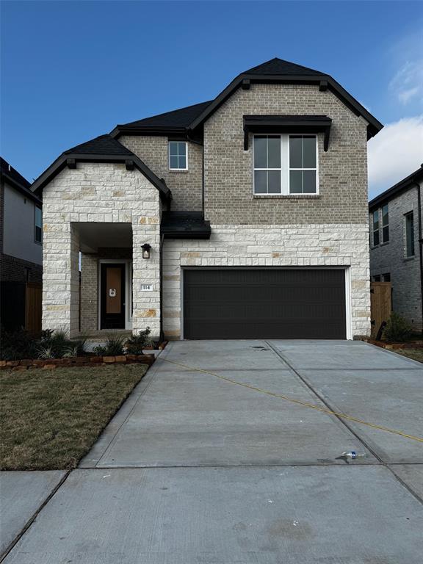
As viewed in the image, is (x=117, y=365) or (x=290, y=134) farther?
(x=290, y=134)

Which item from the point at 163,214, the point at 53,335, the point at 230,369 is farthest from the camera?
the point at 163,214

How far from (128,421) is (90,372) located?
334 centimetres

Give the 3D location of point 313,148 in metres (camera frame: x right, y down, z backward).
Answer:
(3.17, -4.12, -14.16)

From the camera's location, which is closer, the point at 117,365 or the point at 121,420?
the point at 121,420

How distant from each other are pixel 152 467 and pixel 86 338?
862 cm

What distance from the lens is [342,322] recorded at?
14047mm

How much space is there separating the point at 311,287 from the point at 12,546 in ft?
39.8

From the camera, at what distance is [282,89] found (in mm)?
14211

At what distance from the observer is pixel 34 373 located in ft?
28.5

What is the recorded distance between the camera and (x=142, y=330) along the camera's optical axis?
1287cm

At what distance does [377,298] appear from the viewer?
14.5 m

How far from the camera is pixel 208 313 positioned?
14.1 m

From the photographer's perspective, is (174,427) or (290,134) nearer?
(174,427)

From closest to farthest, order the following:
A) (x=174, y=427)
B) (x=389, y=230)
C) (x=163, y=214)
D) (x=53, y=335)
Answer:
(x=174, y=427) → (x=53, y=335) → (x=163, y=214) → (x=389, y=230)

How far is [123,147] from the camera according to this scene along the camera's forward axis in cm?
1314

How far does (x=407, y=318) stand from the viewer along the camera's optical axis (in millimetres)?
19172

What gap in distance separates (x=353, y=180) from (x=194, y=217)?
5.08 metres

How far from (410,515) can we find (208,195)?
1176cm

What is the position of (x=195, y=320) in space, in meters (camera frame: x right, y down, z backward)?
(-0.48, 1.18, -14.03)

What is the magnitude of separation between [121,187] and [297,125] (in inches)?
218

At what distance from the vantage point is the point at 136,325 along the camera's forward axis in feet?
42.4

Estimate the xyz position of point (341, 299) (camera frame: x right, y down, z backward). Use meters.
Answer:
(3.99, 0.53, -14.09)
